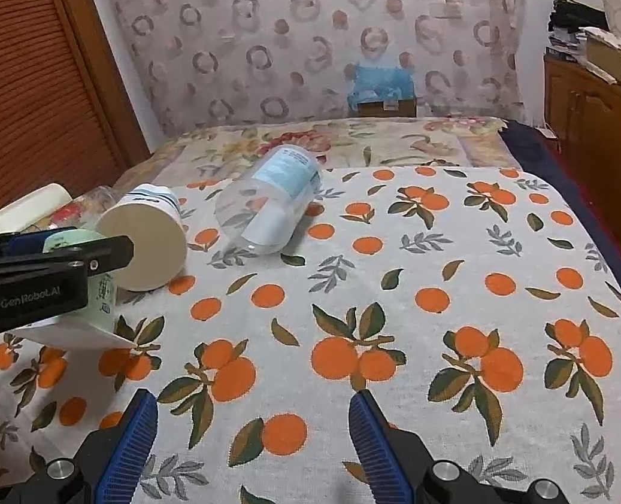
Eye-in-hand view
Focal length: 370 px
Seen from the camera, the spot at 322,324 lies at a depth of 8 in.
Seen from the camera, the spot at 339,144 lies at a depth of 47 in.
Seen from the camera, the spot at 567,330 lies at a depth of 7 in.
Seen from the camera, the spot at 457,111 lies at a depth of 74 in.
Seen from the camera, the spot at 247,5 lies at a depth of 68 in.
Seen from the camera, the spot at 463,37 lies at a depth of 64 in.
